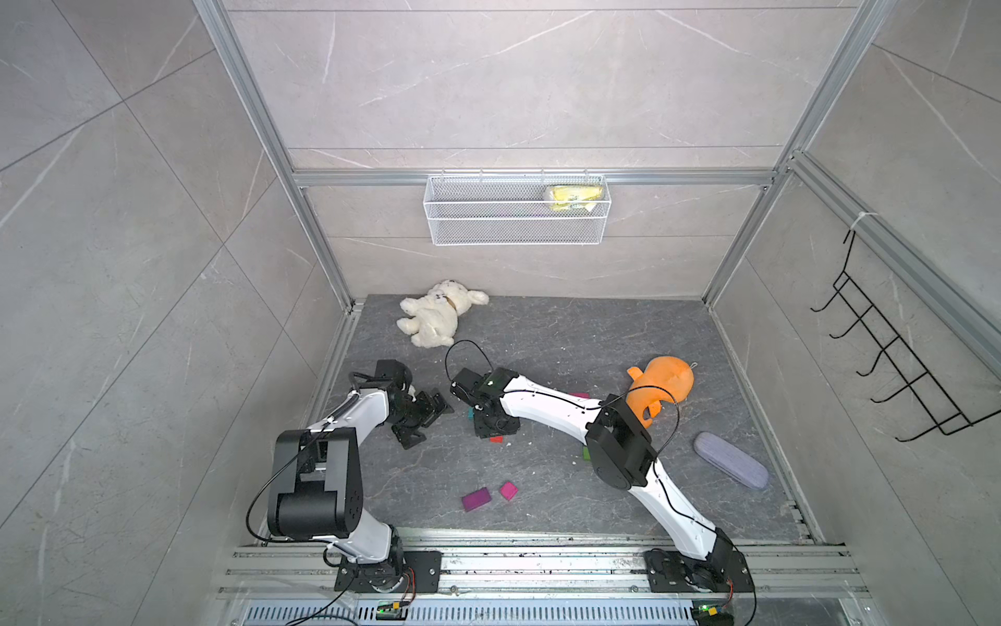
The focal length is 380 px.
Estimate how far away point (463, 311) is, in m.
1.158
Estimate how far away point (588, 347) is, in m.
1.116
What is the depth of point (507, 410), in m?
0.682
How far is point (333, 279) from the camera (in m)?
1.176
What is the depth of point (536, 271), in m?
1.180
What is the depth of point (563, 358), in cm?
109.5
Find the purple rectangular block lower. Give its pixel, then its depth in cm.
(472, 501), 83.7 cm
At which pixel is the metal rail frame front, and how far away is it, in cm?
(260, 587), 73.7 cm
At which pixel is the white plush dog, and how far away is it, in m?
(430, 322), 1.043 m
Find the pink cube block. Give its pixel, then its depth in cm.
(509, 491), 84.6 cm
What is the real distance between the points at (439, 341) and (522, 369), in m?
0.246
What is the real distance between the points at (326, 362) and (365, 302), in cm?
22.7
